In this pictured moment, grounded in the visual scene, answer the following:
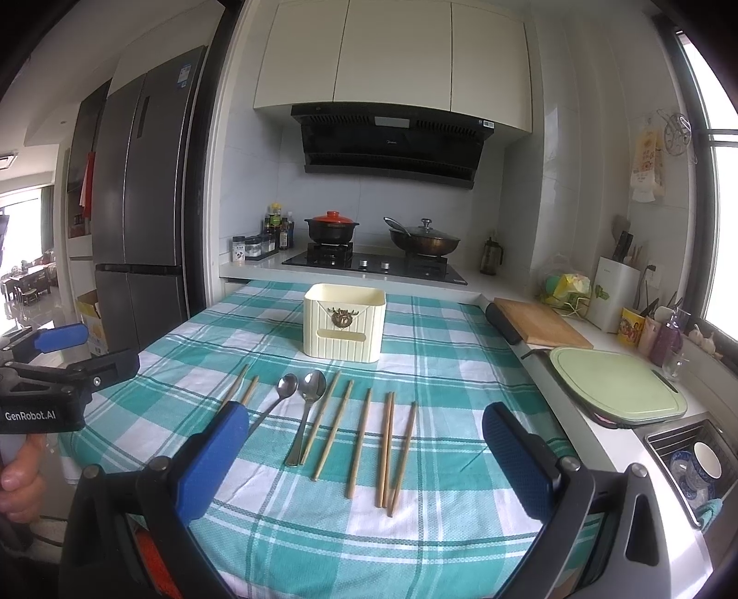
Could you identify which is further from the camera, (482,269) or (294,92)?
(482,269)

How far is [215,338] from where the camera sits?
599mm

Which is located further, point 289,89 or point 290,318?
point 289,89

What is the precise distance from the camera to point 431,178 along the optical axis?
1285 mm

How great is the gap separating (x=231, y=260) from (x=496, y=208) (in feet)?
4.490

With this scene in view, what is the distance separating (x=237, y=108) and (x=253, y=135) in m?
0.201

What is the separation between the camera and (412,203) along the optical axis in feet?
4.653

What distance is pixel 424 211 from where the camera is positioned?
4.681 ft

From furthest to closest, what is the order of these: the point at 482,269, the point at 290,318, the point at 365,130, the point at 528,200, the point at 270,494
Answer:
the point at 482,269 → the point at 365,130 → the point at 528,200 → the point at 290,318 → the point at 270,494

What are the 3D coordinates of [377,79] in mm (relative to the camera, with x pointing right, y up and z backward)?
(53, 1010, -880)

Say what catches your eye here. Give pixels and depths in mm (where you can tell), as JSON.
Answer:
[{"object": "cream utensil box", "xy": [344, 327], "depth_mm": 548}, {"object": "green cutting board", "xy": [616, 385]}, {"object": "wooden board", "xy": [542, 325], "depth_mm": 649}]

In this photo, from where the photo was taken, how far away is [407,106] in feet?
3.038

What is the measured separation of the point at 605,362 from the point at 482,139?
110.0cm

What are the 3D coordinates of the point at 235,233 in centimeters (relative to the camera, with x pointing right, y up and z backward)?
(-56.8, 37.5, -112.0)

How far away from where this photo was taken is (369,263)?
4.025ft

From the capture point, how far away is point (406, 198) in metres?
1.414

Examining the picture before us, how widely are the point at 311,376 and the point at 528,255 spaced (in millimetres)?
1005

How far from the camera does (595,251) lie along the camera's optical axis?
30.22 inches
